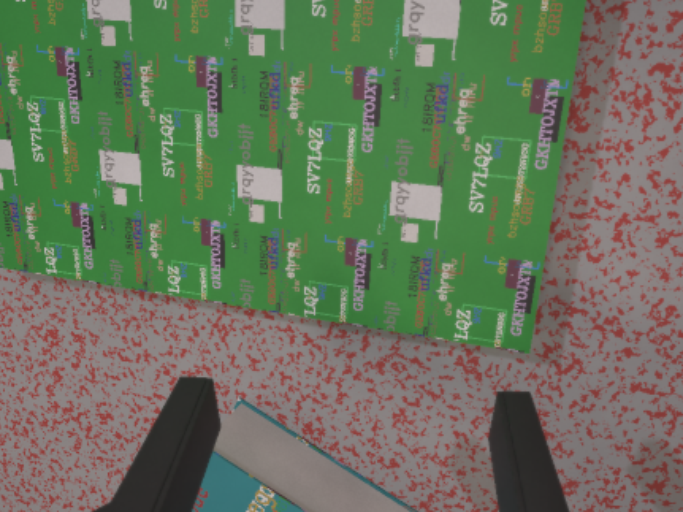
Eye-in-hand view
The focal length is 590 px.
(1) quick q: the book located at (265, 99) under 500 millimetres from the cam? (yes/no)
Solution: Yes
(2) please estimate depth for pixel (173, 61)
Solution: 204 millimetres
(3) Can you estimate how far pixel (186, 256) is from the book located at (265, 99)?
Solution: 65 millimetres
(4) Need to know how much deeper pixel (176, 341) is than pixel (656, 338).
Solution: 64 millimetres
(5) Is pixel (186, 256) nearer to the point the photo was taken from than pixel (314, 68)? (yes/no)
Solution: No
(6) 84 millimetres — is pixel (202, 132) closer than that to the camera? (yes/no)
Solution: No
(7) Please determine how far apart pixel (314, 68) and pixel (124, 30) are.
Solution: 68 millimetres
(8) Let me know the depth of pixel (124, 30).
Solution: 207 millimetres
